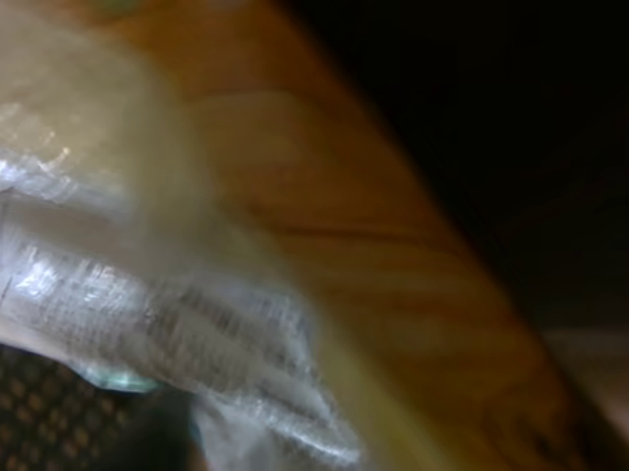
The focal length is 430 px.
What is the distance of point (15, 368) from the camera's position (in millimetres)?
546

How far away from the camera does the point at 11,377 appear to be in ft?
1.770

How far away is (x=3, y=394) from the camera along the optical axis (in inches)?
20.83

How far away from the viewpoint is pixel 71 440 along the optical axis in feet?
1.809

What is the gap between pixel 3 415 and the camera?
0.522m

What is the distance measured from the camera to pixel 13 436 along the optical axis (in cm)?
52.1

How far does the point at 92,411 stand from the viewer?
0.577m
